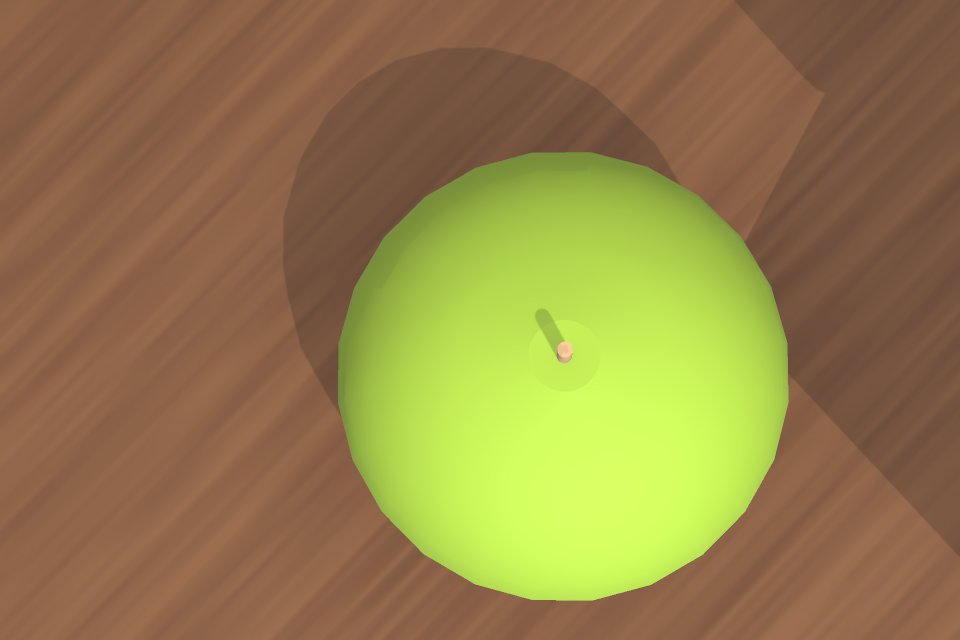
### Determine whether the surface at (x=763, y=375) is positioned at a distance of less than 20 cm from the camera. Write 1 for yes and 0 for no.
0

### how far away is the surface at (x=467, y=195) from the camera in this shot
Round it.
32 cm.

### From where the camera is, is the surface at (x=415, y=249) the more distant one compared to the surface at (x=760, y=192)? Write 1 for yes and 0 for no.
0

### Is the distance from the camera to the surface at (x=154, y=605) smaller than the distance from the camera to the surface at (x=690, y=296)? Write 1 for yes and 0 for no.
0

### Depth to the surface at (x=486, y=435), please. Round it.
30 cm.

